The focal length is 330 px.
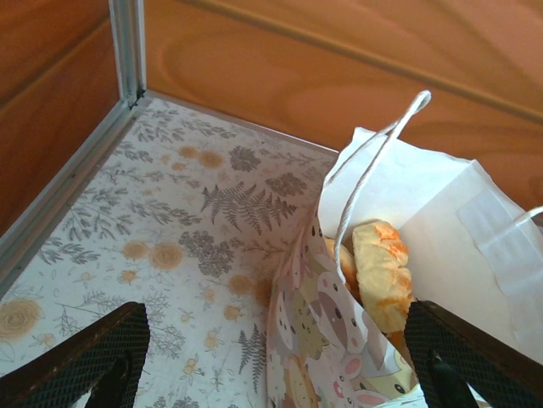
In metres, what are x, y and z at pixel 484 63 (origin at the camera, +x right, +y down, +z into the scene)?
(0.342, -0.225, 0.528)

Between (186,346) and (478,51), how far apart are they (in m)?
0.601

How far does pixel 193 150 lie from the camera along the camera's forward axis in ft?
1.880

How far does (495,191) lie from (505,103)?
40.6cm

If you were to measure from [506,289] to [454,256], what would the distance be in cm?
5.3

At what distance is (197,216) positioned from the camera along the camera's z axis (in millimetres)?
494

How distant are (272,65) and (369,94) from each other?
0.600ft

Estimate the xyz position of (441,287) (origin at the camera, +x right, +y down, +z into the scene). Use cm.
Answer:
(16.5, 8.2, 31.9)

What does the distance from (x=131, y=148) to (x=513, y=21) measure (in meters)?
0.612

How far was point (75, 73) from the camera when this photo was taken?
0.490 meters

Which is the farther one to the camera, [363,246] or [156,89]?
[156,89]

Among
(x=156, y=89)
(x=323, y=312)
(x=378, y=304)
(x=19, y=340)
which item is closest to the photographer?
(x=323, y=312)

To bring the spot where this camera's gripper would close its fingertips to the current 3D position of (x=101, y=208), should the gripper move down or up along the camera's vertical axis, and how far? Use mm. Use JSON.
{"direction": "up", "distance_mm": 25}

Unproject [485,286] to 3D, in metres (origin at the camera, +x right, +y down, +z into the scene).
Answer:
(0.182, 0.071, 0.280)

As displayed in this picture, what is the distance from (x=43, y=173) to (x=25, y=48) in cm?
18.3

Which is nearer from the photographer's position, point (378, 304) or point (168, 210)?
point (378, 304)

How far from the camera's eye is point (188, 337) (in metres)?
0.390

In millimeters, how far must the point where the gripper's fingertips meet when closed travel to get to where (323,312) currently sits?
120

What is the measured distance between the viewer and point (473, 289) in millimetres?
290

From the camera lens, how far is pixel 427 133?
0.639 m

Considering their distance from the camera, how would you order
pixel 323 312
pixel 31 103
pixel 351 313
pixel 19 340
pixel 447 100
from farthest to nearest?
pixel 447 100 → pixel 31 103 → pixel 19 340 → pixel 323 312 → pixel 351 313

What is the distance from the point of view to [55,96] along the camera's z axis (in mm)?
461

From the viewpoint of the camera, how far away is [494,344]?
65mm

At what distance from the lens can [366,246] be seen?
1.088 feet

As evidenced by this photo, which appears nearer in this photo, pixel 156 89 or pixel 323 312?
pixel 323 312

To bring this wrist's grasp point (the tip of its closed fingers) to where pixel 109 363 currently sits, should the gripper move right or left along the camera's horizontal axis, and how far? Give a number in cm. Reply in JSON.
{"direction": "left", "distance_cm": 3.9}

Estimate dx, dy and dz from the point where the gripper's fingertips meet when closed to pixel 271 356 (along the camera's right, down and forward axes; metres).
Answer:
(-0.002, 0.120, 0.235)
